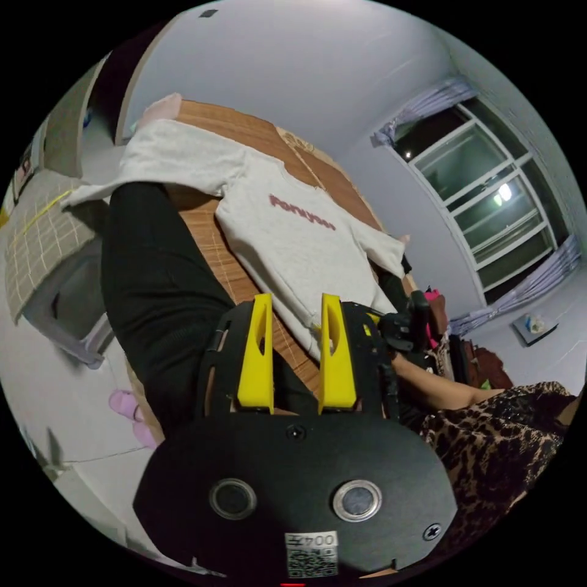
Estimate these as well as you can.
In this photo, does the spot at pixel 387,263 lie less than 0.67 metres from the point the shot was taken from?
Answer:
nope
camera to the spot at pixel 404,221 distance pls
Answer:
About 2.13 metres.
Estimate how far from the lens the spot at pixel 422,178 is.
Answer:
Roughly 1.74 metres from the viewpoint.
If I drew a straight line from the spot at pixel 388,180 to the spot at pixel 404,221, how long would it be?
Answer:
0.70 metres or so.
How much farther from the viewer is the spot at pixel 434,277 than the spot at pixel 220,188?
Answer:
It's 1.72 metres farther away.
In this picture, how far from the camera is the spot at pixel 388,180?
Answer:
2.05 metres from the camera.
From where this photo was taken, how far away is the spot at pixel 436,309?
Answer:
It's roughly 0.90 metres from the lens.
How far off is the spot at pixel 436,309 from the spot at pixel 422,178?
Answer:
~2.22 metres
